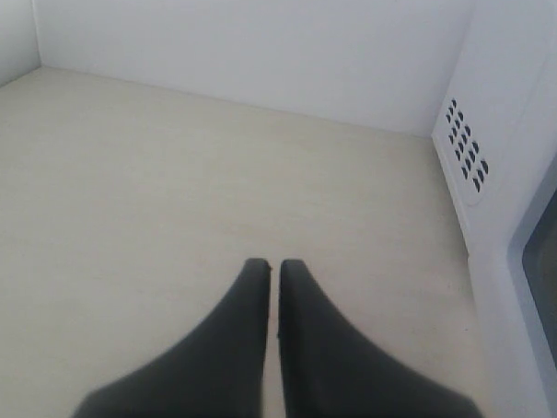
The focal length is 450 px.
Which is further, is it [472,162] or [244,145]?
[244,145]

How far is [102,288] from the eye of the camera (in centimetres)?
35.2

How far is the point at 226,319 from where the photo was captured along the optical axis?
8.5 centimetres

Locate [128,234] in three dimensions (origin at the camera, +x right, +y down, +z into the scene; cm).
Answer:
(-13.3, 2.2, 40.5)

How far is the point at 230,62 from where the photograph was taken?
2.067 feet

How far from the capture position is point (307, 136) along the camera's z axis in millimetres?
605

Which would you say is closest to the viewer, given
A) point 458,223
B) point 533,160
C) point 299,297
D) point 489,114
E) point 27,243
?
point 299,297

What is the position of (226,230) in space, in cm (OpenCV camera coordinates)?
(-4.8, 2.0, 42.5)

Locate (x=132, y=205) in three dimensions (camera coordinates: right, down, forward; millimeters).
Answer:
(-141, -3, 438)

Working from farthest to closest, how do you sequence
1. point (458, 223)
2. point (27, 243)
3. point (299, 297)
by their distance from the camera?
1. point (458, 223)
2. point (27, 243)
3. point (299, 297)

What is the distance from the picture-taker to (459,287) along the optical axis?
399mm

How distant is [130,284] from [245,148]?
252mm

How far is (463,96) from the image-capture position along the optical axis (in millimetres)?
505

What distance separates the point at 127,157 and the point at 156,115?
0.381 feet

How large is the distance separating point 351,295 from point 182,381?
0.327 metres

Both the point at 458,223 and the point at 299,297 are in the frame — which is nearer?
the point at 299,297

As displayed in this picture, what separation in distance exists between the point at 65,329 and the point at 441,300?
0.949 feet

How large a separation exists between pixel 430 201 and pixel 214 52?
1.163 feet

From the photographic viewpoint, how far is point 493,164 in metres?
0.388

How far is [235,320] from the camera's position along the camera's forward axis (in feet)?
0.276

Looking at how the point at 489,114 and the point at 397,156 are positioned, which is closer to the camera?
the point at 489,114

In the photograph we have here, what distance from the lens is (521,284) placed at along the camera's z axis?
1.026 ft

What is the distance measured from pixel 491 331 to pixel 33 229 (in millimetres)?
378
